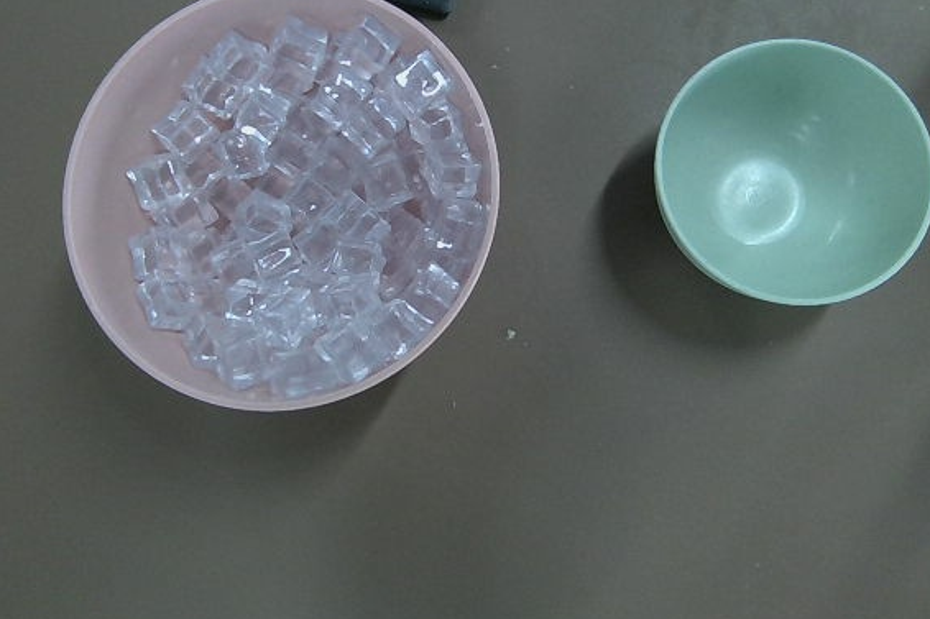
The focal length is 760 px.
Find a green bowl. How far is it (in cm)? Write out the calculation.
Pixel: (796, 165)
Opposite edges: (795, 40), (795, 304)
Size in the image = 304 - 40 = 264 px
True size: about 13.3 cm
Distance from the camera = focal length * true size / size in the image = 760 * 13.3 / 264 = 38.3 cm
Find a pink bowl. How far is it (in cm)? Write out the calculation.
Pixel: (138, 91)
Opposite edges: (83, 295), (478, 97)
Size in the image = sqrt((478 - 83)^2 + (295 - 97)^2) = 442 px
True size: about 19.6 cm
Distance from the camera = focal length * true size / size in the image = 760 * 19.6 / 442 = 33.7 cm
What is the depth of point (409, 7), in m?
0.455
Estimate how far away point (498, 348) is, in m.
0.417
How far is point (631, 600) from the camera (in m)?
0.392
